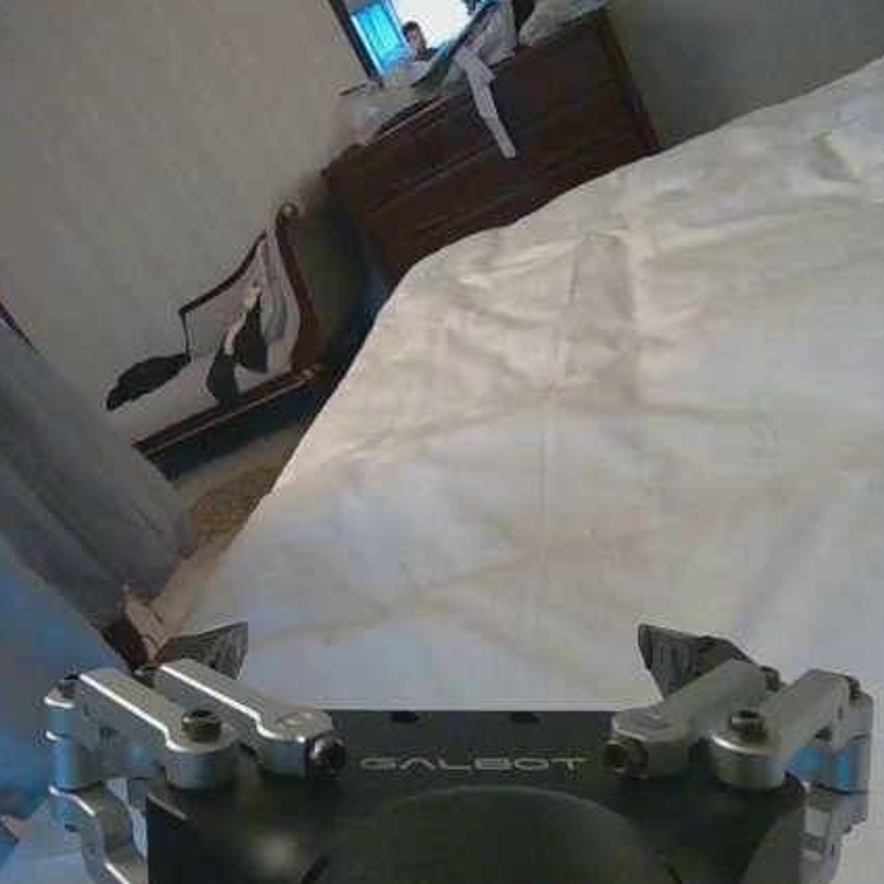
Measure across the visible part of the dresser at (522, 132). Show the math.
Real size ≈ 114.7 cm
Edge pixels: (351, 218), (631, 78)
Apparent size = √((631 - 351)² + (218 - 78)²) = 313 px
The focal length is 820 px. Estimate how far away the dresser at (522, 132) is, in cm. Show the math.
Depth = focal length · real size / apparent size = 820 · 114.7 / 313 = 300.5 cm
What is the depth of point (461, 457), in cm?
79.0
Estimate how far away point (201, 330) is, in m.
4.13
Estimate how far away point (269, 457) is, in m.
3.44
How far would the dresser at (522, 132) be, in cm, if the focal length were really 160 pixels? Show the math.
Depth = focal length · real size / apparent size = 160 · 114.7 / 313 = 58.6 cm
